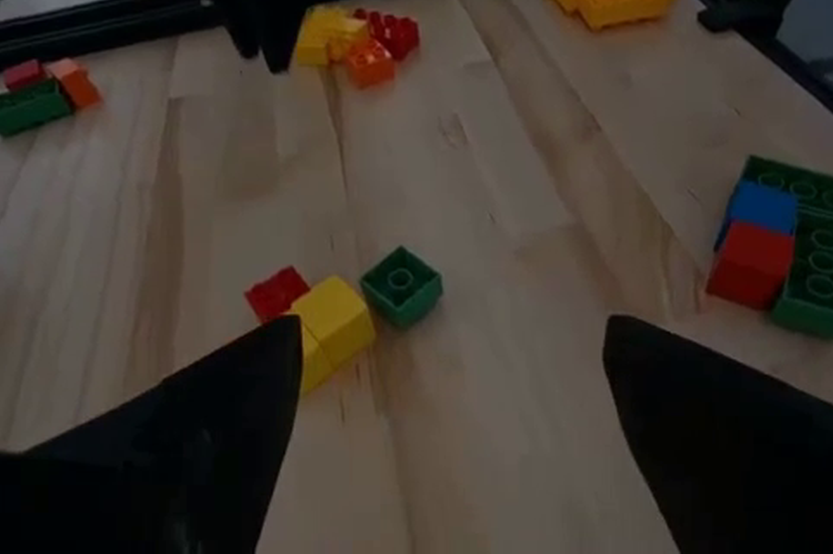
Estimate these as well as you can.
Reading the image from its right edge, does the green block @ 401,283 come later than the small blue block @ 763,206?
Options: yes | no
yes
Approaching the small blue block @ 763,206 to sweep it over to the yellow brick @ 317,365: come at it from the right or left, in camera terms?
Options: right | left
right
